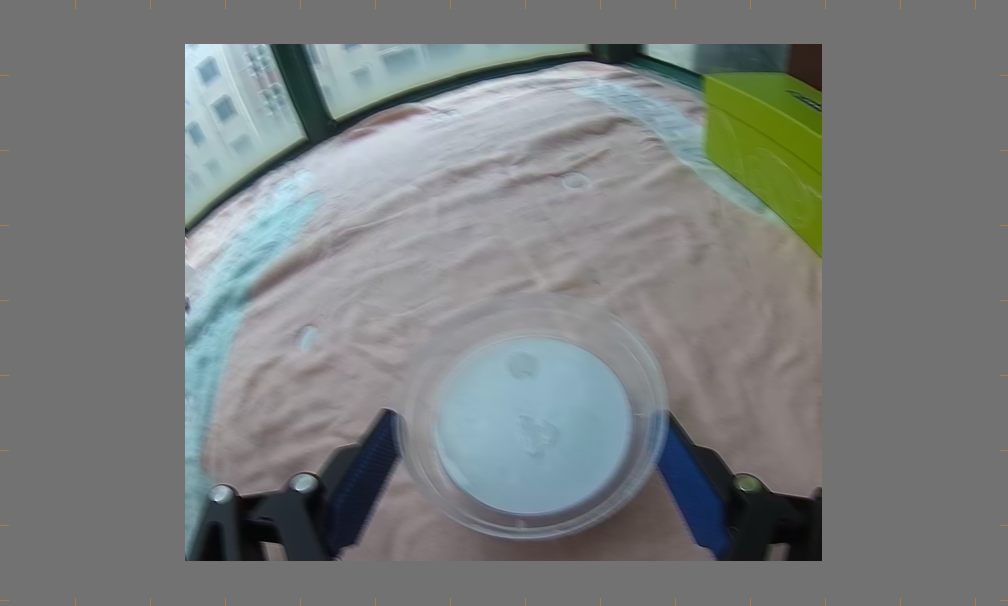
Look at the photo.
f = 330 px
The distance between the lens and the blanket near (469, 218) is 241 mm.
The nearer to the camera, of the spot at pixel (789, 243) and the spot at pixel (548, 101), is the spot at pixel (789, 243).
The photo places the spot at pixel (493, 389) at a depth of 121 mm.
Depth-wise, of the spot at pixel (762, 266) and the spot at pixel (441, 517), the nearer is the spot at pixel (441, 517).
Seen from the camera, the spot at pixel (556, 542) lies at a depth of 105 mm.
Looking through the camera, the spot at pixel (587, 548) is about 100 mm away.
